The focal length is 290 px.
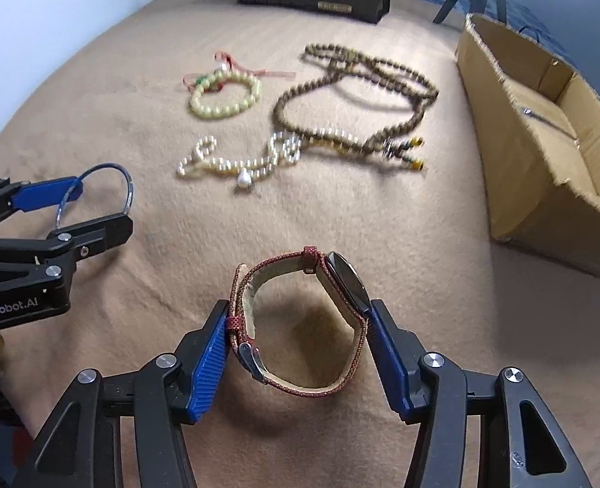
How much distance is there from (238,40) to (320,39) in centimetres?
9.1

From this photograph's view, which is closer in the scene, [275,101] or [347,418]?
[347,418]

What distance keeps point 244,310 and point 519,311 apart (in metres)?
0.150

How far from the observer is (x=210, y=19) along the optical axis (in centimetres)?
28.9

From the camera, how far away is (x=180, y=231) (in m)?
0.152

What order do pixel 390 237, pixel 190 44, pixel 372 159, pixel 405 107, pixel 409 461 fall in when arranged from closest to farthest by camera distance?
1. pixel 409 461
2. pixel 390 237
3. pixel 372 159
4. pixel 405 107
5. pixel 190 44

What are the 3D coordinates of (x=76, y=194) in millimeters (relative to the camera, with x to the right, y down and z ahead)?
(-165, -35, 160)

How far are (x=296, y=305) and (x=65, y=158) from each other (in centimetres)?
24.4

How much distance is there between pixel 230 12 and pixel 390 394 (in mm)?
457

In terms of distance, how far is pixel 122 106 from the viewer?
0.682 ft

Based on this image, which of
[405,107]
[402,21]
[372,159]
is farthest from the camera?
[402,21]

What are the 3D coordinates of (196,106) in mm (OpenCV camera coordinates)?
(-81, -106, 193)

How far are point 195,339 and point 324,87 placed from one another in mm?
202

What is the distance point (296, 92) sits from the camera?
0.196 m

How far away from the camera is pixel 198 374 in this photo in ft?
0.236

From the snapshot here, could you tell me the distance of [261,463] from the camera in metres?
0.102

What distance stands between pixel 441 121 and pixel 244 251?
0.573 ft

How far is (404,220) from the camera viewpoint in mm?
151

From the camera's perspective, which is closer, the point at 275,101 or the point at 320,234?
the point at 320,234

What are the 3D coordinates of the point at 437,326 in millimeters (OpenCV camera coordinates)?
(68, 42, 126)

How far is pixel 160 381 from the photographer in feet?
0.214

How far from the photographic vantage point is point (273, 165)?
16.6 cm
